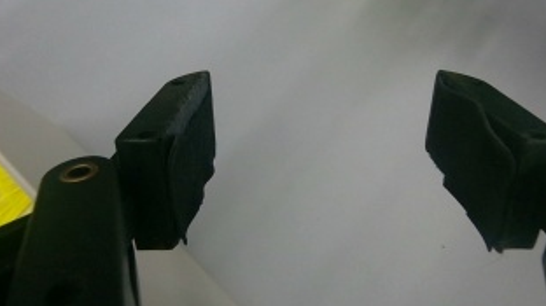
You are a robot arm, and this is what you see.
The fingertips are 14.7 cm off the table.
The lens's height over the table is 24.7 cm.
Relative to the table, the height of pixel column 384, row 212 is 0.0 cm.
